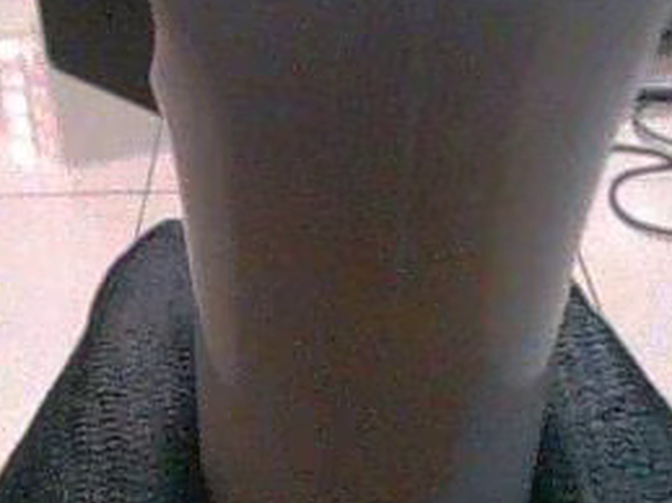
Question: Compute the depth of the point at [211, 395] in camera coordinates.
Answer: Maybe 0.061m.

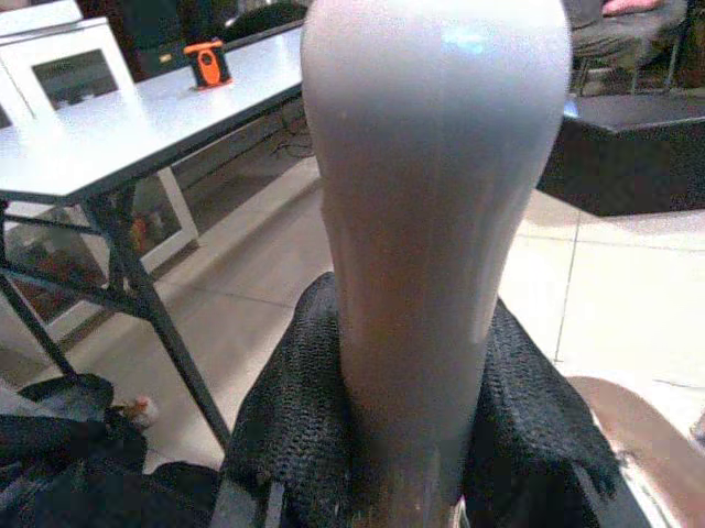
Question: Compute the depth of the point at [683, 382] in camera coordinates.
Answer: Maybe 0.861m.

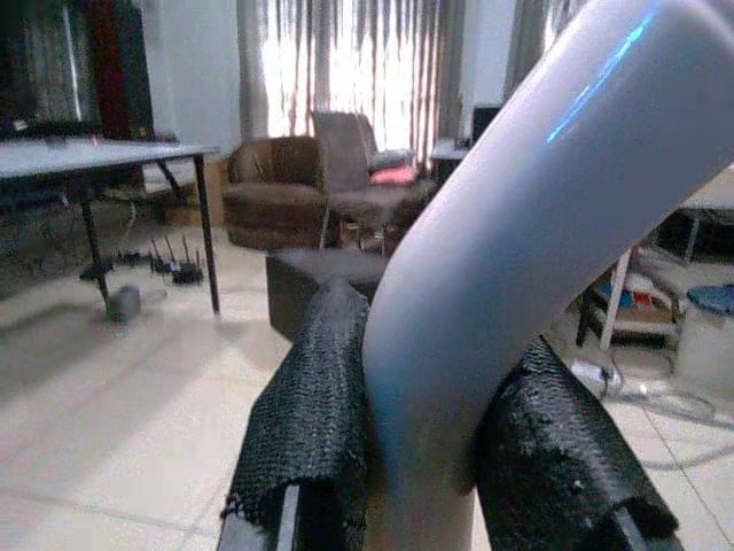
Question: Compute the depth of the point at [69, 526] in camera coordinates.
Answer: Maybe 0.885m.

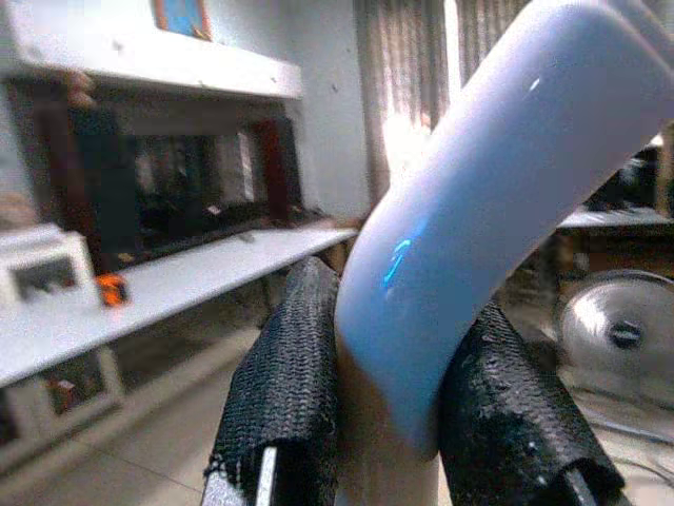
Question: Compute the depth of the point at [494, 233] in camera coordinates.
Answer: Maybe 0.062m.

